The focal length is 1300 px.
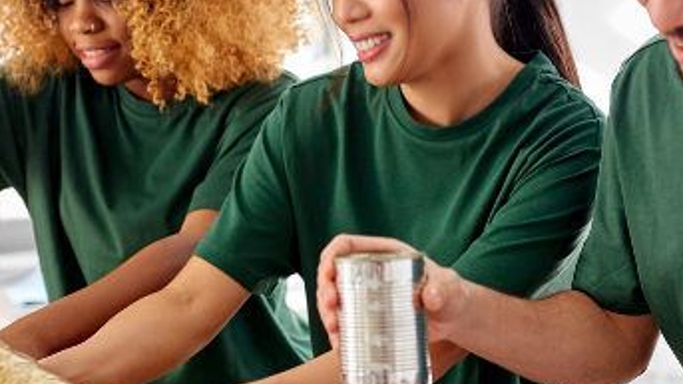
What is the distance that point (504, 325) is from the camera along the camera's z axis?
135 cm

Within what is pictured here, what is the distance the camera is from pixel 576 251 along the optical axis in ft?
5.12

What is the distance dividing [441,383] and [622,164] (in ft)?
1.27

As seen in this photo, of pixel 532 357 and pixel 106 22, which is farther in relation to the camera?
pixel 106 22

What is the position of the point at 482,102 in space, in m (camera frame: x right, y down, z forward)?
(0.17, -0.11, 1.58)

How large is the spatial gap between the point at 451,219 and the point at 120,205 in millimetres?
580

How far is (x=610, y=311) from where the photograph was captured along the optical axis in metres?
1.45

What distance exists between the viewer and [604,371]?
4.75ft

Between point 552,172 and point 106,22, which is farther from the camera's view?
point 106,22

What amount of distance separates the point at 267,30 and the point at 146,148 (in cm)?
26

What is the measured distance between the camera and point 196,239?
5.95 feet

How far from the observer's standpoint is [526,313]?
1386mm

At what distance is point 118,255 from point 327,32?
46cm

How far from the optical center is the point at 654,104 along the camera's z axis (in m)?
1.39

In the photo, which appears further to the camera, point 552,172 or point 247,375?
point 247,375

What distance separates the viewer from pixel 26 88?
2017 mm

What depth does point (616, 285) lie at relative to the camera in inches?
55.9

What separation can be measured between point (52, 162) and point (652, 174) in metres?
1.00

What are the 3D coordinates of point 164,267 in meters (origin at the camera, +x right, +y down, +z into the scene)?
(-0.25, 0.10, 1.80)

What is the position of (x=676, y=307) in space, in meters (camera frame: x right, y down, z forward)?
(0.34, 0.12, 1.37)

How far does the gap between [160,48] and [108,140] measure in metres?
0.20
